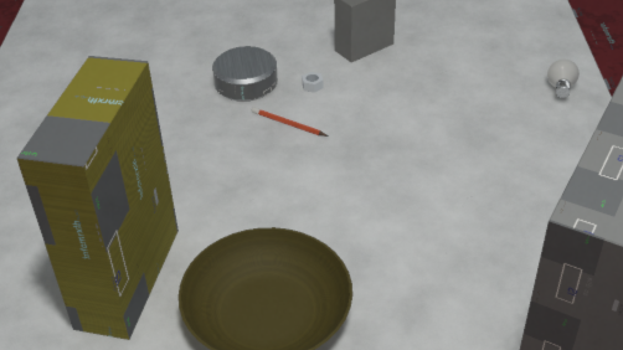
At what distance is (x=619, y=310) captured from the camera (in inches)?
20.10

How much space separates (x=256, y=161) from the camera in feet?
3.27

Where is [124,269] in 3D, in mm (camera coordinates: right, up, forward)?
(-173, -88, 768)

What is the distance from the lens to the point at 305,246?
0.86 meters

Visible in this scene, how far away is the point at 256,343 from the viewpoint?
795mm

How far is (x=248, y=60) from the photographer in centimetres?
109.4

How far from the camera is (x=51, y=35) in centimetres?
122.0

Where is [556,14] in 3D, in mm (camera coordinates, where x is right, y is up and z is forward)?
(348, 230, 1220)

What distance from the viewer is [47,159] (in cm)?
66.0

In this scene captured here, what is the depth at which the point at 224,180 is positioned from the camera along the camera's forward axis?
0.97 m

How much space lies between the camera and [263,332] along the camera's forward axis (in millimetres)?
805
